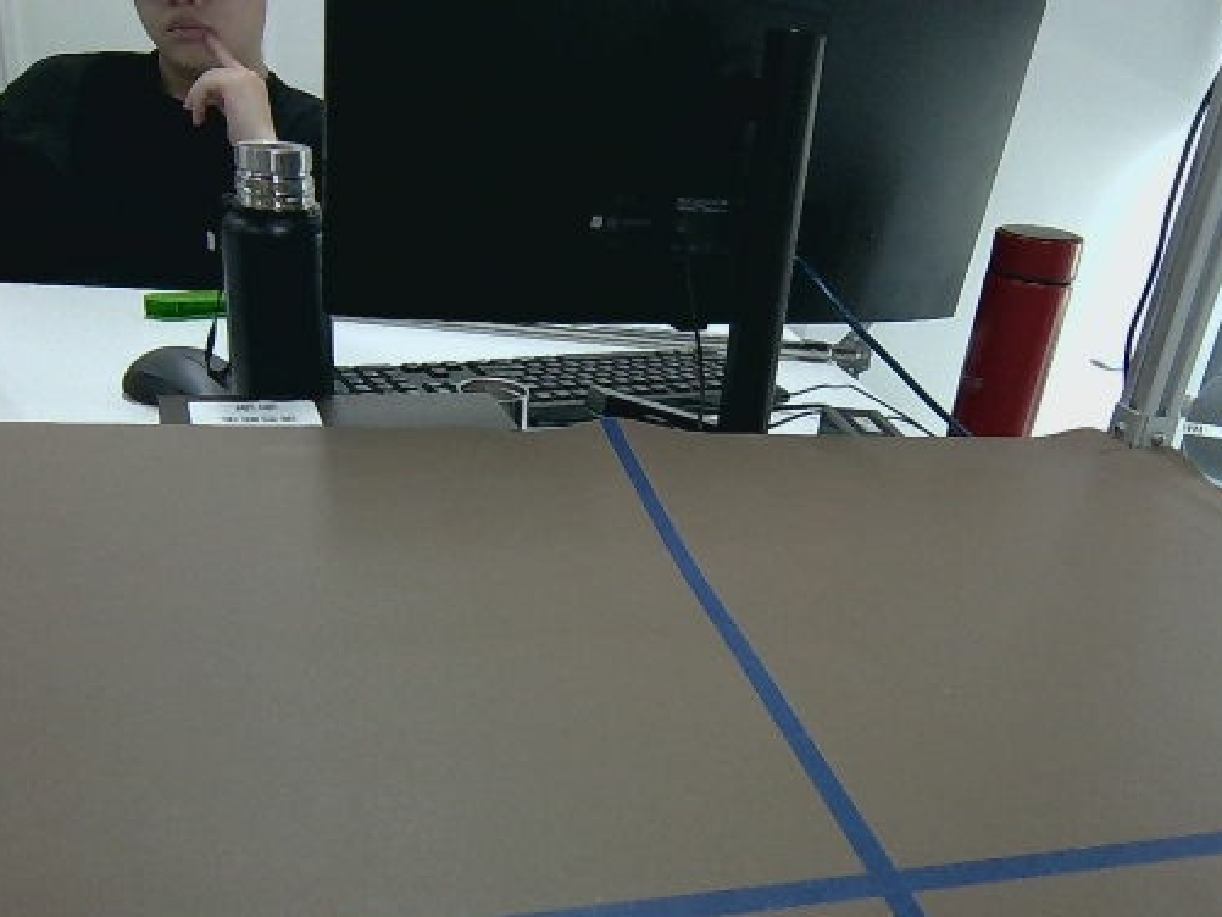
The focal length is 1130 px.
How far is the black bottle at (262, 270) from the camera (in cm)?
71.4
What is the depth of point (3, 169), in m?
1.17
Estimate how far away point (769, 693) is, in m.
0.47
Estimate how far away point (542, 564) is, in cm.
54.7
